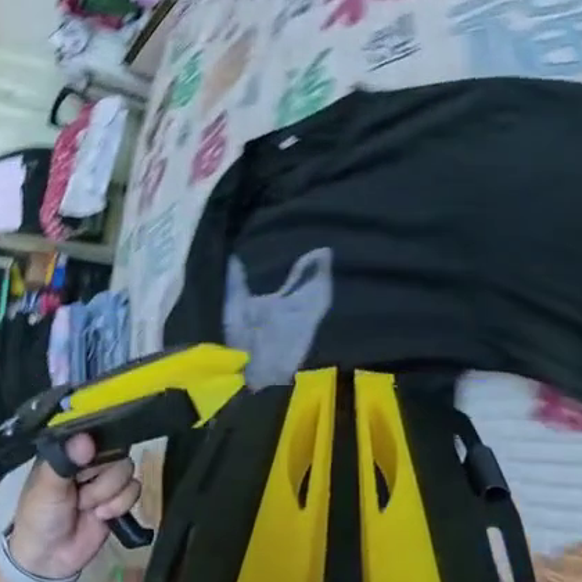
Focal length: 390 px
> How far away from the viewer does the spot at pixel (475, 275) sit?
Roughly 0.216 metres
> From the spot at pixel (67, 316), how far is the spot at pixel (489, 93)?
Roughly 0.752 metres
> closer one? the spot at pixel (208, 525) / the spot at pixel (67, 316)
The spot at pixel (208, 525)
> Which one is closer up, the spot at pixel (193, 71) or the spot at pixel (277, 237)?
The spot at pixel (277, 237)
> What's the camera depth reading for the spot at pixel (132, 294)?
Roughly 0.765 metres
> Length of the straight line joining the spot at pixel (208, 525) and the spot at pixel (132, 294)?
Roughly 0.763 metres
